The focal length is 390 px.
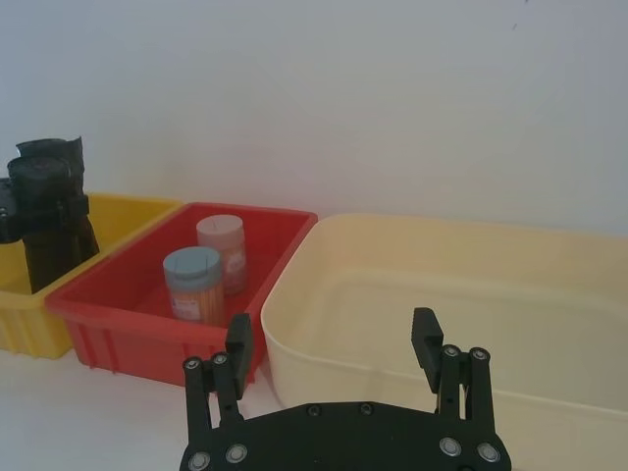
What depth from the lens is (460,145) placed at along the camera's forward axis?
1.496ft

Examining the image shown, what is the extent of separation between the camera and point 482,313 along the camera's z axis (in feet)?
1.324

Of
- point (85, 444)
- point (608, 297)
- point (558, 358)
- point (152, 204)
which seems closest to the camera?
point (85, 444)

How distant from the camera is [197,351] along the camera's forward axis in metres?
0.280

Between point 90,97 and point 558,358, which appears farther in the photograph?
point 90,97

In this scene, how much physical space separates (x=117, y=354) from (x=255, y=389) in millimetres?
117

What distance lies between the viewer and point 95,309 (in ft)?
0.974

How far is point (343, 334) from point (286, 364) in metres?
0.147

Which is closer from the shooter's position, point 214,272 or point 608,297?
point 214,272

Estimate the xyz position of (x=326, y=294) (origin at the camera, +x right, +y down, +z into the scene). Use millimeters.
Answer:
(12, 67, 436)

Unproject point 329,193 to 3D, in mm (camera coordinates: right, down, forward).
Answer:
(18, -57, 524)

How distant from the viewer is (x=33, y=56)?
0.535 meters

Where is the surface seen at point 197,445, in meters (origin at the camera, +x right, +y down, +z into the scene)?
(-0.032, 0.056, 0.102)

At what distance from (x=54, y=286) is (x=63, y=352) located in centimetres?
6.5

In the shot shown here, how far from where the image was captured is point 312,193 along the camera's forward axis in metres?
0.529

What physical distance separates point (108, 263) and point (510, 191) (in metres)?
0.450

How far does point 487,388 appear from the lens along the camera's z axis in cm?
13.2

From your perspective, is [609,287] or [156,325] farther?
[609,287]

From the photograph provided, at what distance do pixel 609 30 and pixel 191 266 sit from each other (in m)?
0.449

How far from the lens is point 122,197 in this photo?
0.526 meters

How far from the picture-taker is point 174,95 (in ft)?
1.689

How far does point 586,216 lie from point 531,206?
60mm

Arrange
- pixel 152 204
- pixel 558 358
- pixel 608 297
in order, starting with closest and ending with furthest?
pixel 558 358
pixel 608 297
pixel 152 204
